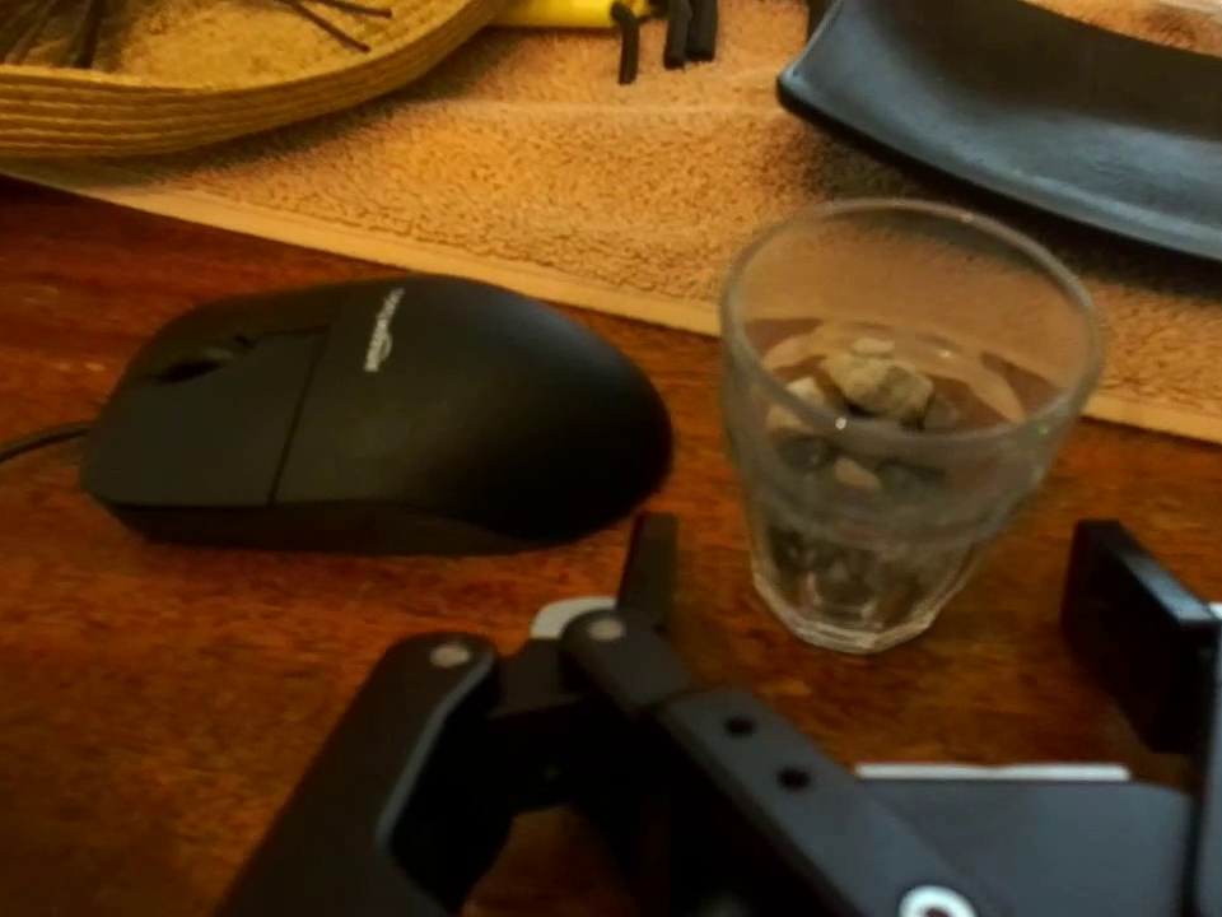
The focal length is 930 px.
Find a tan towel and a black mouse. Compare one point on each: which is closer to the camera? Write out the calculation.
Tan towel: pixel (569, 186), depth ≈ 24.6 cm
Black mouse: pixel (400, 415), depth ≈ 15.9 cm
Depths: 15.9 < 24.6
Answer: black mouse
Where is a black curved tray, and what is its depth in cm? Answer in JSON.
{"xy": [1180, 148], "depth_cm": 25.1}
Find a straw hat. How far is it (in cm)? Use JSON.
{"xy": [229, 52], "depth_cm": 26.0}
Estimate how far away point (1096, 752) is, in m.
0.152
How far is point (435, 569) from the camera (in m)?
0.172
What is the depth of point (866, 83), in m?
0.232
